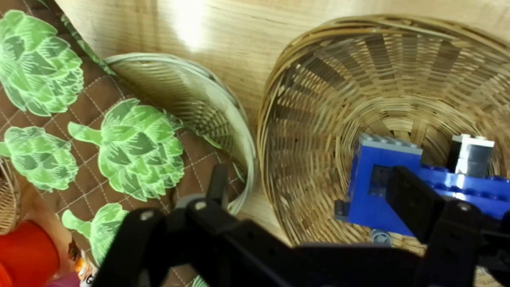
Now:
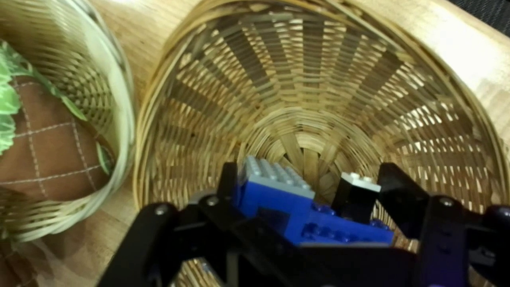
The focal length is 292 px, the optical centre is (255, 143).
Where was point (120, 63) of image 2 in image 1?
[235, 103]
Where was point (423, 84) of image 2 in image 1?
[488, 58]
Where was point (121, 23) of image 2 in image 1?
[224, 70]
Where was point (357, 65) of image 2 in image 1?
[423, 55]
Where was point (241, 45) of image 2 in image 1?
[319, 67]
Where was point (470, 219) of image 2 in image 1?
on the gripper
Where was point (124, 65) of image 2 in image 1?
[238, 104]
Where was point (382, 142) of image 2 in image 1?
[470, 111]
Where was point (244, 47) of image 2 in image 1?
[322, 67]
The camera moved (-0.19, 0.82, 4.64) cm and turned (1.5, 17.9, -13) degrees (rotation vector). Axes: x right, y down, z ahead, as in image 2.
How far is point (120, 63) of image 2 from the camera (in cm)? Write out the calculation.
In image 1: (235, 103)
Lens distortion: small
Without the rotation = (235, 103) rotated by (-1.5, -17.9, 13) degrees = (149, 94)
Disparity in y = 94 − 63 = 31 px
Pixels from centre = 94 − 143 = -49 px
Depth = (focal length × move down − pixels from centre × move ahead) / disparity = (292 × 0.82 − (-49) × 4.64) / 31 = (239.44 − (-227.36)) / 31 = 466.8 / 31 = 15.1 cm
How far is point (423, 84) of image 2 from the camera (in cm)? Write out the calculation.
In image 1: (488, 58)
Lens distortion: small
Without the rotation = (488, 58) rotated by (-1.5, -17.9, 13) degrees = (374, 116)
Disparity in x = 374 − 423 = -49 px
Pixels from centre = 374 − 255 = 119 px
Depth = (focal length × move right − pixels from centre × move ahead) / disparity = (292 × (-0.19) − 119 × 4.64) / (-49) = (-55.48 − 552.16) / (-49) = -607.64 / (-49) = 12.4 cm
